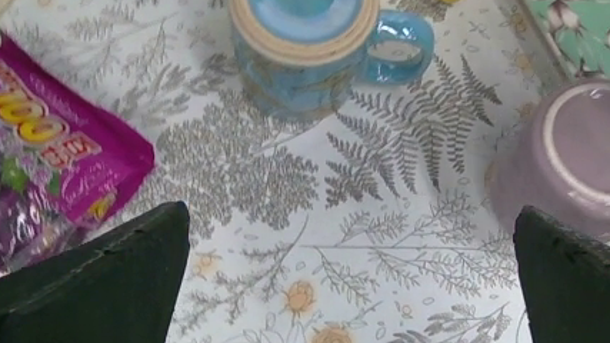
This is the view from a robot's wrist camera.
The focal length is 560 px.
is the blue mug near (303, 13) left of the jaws yes
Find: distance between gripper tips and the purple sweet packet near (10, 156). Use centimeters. 24.5 cm
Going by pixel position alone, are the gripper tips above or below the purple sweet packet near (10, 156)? below
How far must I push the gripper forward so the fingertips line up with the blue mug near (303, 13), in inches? 6.6 in
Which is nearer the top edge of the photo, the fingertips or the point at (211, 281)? the fingertips
